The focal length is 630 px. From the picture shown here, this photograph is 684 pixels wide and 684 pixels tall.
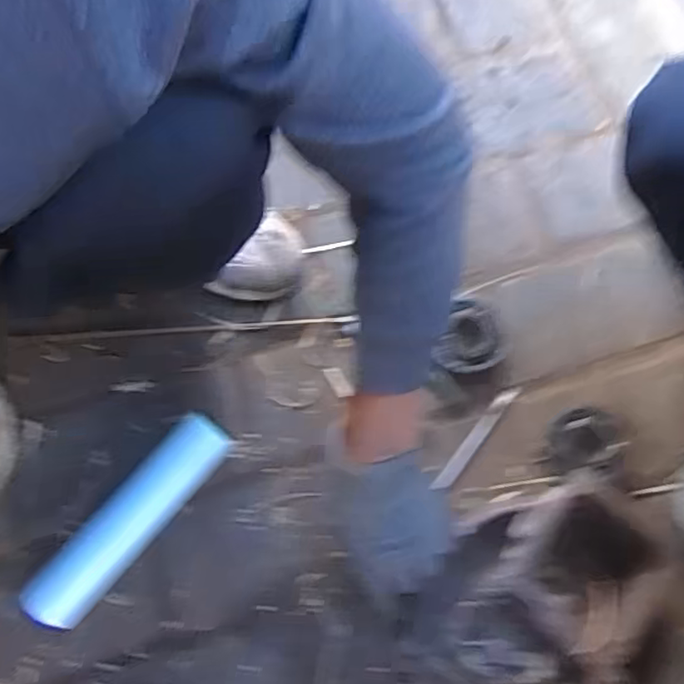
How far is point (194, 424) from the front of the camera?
0.608 meters

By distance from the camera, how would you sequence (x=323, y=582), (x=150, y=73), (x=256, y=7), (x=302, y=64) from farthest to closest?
1. (x=323, y=582)
2. (x=302, y=64)
3. (x=256, y=7)
4. (x=150, y=73)

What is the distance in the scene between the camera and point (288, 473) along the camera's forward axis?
0.628 m

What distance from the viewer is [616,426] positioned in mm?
612

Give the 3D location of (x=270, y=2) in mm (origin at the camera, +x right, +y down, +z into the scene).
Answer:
(-25, -118, 218)

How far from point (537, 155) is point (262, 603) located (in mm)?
559

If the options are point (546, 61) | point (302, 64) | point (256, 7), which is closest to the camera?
point (256, 7)

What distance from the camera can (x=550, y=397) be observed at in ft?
2.097

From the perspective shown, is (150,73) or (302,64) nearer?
(150,73)

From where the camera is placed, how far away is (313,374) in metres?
0.653

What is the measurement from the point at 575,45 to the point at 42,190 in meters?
0.734

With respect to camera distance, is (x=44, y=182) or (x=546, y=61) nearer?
(x=44, y=182)

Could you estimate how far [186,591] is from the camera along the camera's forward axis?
0.608 m

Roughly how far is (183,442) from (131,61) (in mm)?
473

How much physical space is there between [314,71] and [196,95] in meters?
0.048

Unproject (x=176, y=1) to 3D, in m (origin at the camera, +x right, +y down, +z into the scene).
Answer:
(-0.046, -0.094, 0.174)

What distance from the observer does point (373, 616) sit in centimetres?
57.6

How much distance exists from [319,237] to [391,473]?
300 millimetres

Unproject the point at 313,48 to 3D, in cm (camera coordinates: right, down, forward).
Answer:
(-1.1, -11.3, 24.2)

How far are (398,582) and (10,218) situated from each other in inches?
16.37

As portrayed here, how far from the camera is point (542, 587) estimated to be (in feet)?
1.807

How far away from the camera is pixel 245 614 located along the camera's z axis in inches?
23.57
